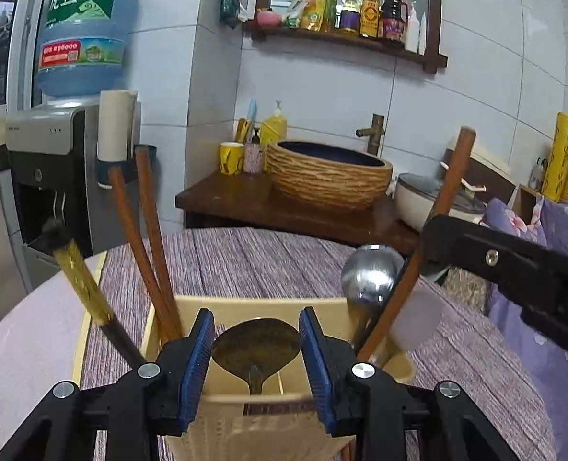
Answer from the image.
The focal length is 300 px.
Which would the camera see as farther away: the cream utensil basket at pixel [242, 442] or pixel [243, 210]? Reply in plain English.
Pixel [243, 210] is further.
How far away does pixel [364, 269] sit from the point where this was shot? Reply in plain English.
It's roughly 7.6 inches from the lens.
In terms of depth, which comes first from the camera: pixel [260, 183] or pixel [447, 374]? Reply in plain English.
Pixel [447, 374], it seems.
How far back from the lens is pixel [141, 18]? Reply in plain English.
It's about 24.4 inches away.
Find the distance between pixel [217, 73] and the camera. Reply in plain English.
Depth: 33.2 inches.
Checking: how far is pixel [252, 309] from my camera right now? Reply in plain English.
It's roughly 6.9 inches from the lens.
